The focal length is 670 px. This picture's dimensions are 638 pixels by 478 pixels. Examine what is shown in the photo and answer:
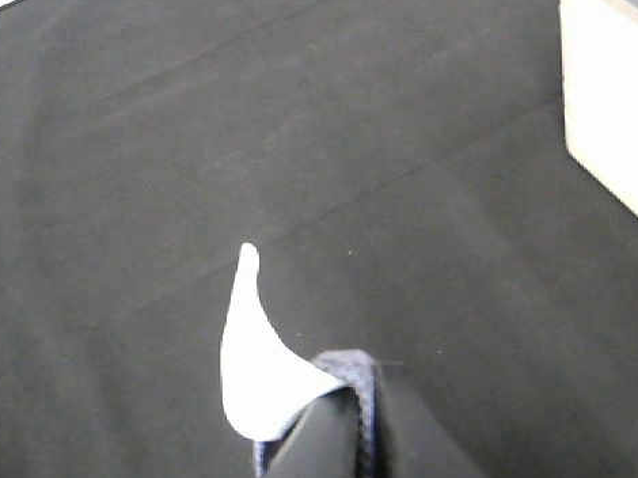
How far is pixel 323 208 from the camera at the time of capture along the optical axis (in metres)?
0.604

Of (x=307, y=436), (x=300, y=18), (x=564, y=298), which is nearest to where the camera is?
(x=307, y=436)

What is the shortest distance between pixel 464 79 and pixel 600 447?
37.3 centimetres

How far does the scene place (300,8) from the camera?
794 millimetres

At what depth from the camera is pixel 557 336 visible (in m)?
0.477

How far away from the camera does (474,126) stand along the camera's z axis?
61.6 cm

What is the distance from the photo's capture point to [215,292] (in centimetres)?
58.0

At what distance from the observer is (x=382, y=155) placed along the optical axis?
24.56 inches

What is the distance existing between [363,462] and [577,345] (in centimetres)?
41.0

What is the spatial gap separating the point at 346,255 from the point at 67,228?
0.951ft

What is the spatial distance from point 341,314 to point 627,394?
215 mm

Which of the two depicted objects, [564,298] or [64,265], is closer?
[564,298]

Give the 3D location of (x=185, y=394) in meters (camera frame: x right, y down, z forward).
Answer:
(-0.103, 0.121, 0.529)

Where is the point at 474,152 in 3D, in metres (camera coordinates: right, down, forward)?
(0.140, -0.078, 0.597)

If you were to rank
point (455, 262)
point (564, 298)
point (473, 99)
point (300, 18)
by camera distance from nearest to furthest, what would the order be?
point (564, 298)
point (455, 262)
point (473, 99)
point (300, 18)

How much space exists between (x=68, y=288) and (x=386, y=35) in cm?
41.2

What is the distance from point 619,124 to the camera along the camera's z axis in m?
0.471

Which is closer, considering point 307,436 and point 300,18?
point 307,436

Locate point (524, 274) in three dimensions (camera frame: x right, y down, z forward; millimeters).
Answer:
(160, 28, 513)

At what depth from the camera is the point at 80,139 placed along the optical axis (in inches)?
29.56

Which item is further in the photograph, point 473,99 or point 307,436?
point 473,99

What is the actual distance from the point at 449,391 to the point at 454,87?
316 millimetres

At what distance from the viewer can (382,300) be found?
0.532m
